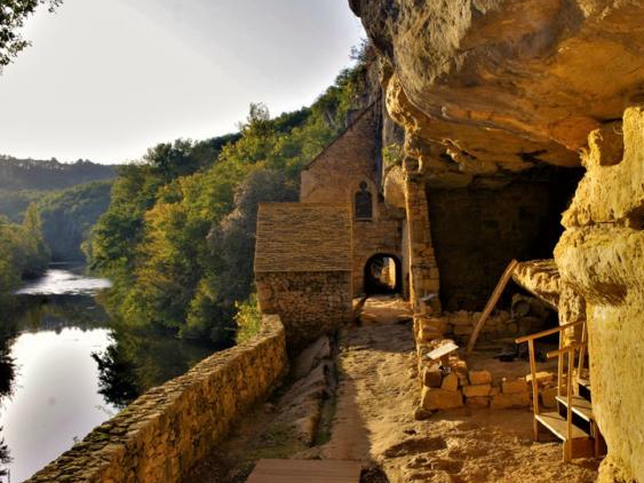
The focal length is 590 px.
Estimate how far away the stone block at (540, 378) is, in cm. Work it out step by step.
Endpoints: (525, 379), (555, 376)
Physical size ≈ 38.1 cm
Apparent size = √((555 - 525)² + (379 - 376)²) = 30 px
Depth = focal length × physical size / apparent size = 590 × 38.1 / 30 = 749.3 cm
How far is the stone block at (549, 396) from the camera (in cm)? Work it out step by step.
Endpoints: (548, 386), (548, 408)
Physical size ≈ 26.3 cm
Apparent size = 408 - 386 = 22 px
Depth = focal length × physical size / apparent size = 590 × 26.3 / 22 = 705.3 cm
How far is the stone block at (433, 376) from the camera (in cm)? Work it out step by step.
Endpoints: (434, 364), (434, 388)
Physical size ≈ 31.2 cm
Apparent size = 388 - 364 = 24 px
Depth = focal length × physical size / apparent size = 590 × 31.2 / 24 = 767.0 cm
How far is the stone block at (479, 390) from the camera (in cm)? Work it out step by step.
Endpoints: (462, 391), (491, 389)
Physical size ≈ 37.3 cm
Apparent size = √((491 - 462)² + (391 - 389)²) = 29 px
Depth = focal length × physical size / apparent size = 590 × 37.3 / 29 = 758.9 cm
